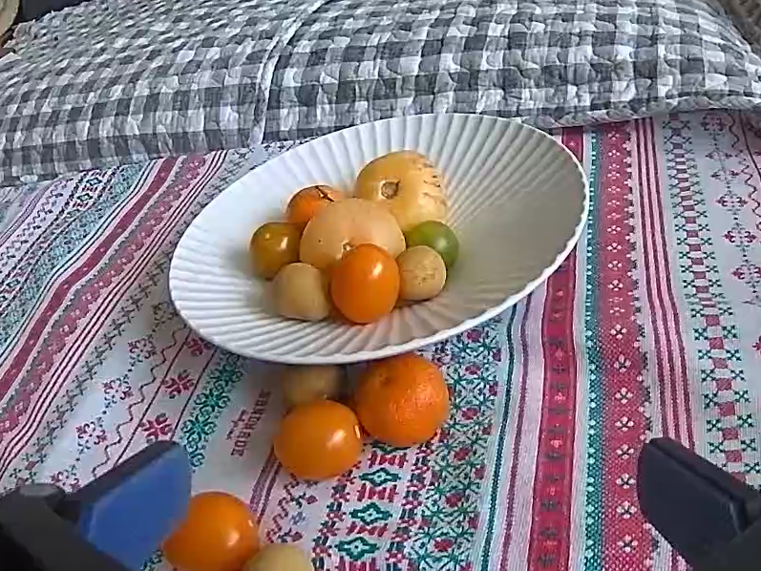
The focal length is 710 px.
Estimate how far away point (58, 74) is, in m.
0.631
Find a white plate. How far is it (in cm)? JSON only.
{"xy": [516, 187], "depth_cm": 37.3}
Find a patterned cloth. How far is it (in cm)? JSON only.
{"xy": [553, 23], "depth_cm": 48.0}
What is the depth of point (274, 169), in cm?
42.7
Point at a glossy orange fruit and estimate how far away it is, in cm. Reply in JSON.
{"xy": [399, 393], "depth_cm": 27.3}
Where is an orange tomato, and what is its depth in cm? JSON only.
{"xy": [368, 282], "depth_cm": 30.8}
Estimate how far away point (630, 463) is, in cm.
25.3
